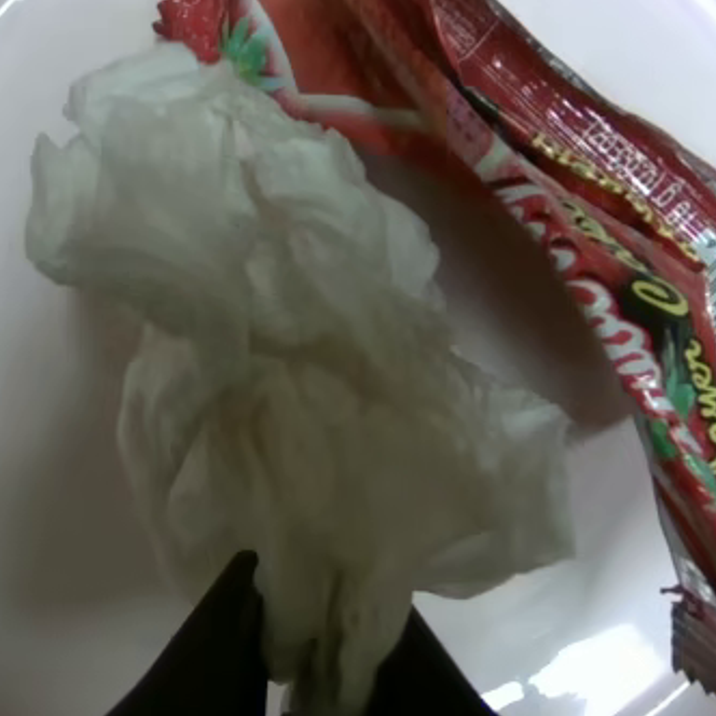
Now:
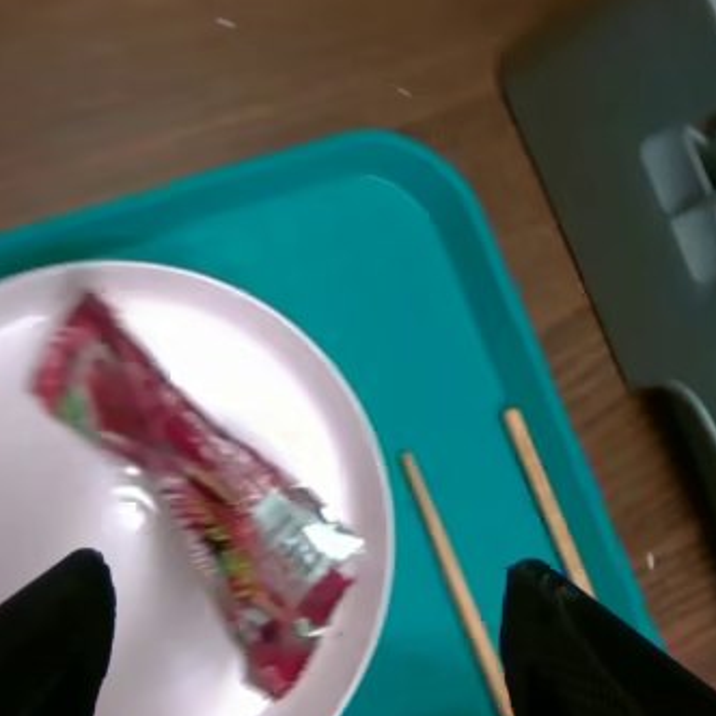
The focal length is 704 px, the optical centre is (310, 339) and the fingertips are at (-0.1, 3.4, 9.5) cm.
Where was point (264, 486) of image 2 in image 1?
[685, 223]
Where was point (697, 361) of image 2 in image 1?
out of view
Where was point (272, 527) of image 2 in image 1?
[715, 311]
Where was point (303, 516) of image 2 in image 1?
out of view
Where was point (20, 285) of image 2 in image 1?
out of view
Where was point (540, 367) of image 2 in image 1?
out of view
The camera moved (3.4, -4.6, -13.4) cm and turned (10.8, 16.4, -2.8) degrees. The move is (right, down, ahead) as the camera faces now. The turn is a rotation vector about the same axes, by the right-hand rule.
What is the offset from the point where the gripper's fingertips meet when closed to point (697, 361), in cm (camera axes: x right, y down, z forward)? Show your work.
Same point in image 1: out of view, so can't triangulate
Depth by eye ≈ 28.5 cm
Right of the camera = (x − centre x) × depth / focal length = (697 − 310) × 28.5 / 704 = 15.7 cm
Down from the camera = (y − centre y) × depth / focal length = (361 − 339) × 28.5 / 704 = 0.9 cm
From the fingertips = (right, down, depth) − fingertips = (15.7, 0.9, 28.5) − (-0.1, 3.4, 9.5) = (15.8, -2.5, 19.0) cm
Would closing now pinch that exact spot? no
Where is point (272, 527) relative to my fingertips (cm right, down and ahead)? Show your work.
Same point in image 1: (715, 311)
Lens distortion: small
Corrected for the turn = (715, 311) rotated by (-10.8, -16.4, 2.8) degrees = (480, 454)
Shift in x = 480 − 272 = 208 px
Pixels from centre = 480 − 310 = 170 px
Depth = (focal length × move right − pixels from centre × move ahead) / shift = (704 × 3.4 − 170 × (-13.4)) / 208 = (2393.6 − (-2278)) / 208 = 4671.6 / 208 = 22.5 cm
Right of the camera = (x − centre x) × depth / focal length = (272 − 310) × 22.5 / 704 = -1.2 cm
Down from the camera = (y − centre y) × depth / focal length = (527 − 339) × 22.5 / 704 = 6.0 cm
From the fingertips = (right, down, depth) − fingertips = (-1.2, 6.0, 22.5) − (-0.1, 3.4, 9.5) = (-1.1, 2.6, 13.0) cm
Would closing now pinch that exact spot? no
